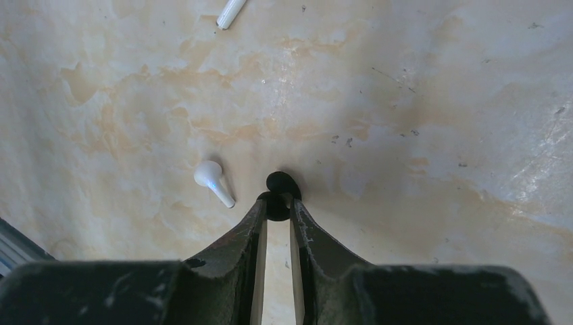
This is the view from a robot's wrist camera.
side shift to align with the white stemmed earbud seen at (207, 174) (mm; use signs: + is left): 41
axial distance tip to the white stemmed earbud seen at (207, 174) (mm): 24
